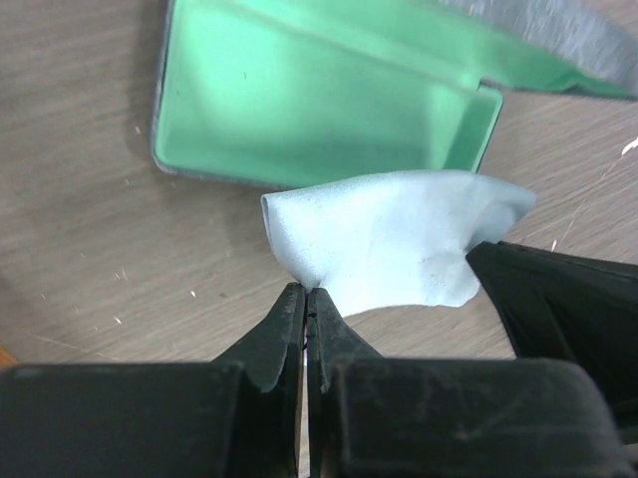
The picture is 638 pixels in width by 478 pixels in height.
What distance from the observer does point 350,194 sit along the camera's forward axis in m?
0.147

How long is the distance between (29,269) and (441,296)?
178mm

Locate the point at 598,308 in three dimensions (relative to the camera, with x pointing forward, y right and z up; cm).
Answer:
(15.5, 10.1, -2.5)

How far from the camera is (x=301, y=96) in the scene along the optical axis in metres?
0.187

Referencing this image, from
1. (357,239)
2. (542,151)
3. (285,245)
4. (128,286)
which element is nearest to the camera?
(285,245)

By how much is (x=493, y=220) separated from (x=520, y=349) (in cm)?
5.8

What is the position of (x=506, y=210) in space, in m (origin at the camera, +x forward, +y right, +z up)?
(0.191, 0.083, 0.013)

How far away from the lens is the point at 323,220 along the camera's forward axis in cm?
14.3

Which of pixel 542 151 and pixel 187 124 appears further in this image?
pixel 542 151

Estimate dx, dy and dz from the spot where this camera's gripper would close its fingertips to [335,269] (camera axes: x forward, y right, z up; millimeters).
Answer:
(9, 11, 8)

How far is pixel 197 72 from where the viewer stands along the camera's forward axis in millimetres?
166

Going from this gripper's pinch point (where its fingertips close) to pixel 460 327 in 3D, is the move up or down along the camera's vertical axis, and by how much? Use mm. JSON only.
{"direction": "down", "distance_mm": 43}

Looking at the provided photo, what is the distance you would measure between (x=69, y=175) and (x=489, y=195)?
0.169m

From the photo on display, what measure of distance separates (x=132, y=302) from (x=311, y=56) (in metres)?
0.133

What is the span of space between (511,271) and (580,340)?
37 millimetres

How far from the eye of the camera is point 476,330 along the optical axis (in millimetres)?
310

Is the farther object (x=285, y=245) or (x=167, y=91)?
(x=167, y=91)

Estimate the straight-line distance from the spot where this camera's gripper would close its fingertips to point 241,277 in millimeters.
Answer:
69

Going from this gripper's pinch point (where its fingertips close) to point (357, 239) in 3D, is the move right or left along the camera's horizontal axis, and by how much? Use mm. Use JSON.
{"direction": "right", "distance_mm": 19}

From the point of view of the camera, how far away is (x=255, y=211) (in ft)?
0.656

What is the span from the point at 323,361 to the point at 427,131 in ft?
0.559

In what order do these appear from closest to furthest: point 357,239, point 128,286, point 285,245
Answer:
point 285,245
point 357,239
point 128,286

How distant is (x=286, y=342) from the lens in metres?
0.093

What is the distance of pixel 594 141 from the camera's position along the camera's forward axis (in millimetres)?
284

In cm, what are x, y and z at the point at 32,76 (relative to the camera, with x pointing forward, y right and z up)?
(14.4, -9.8, 5.6)

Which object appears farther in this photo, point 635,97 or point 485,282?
point 485,282

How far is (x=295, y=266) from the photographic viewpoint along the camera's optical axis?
145 mm
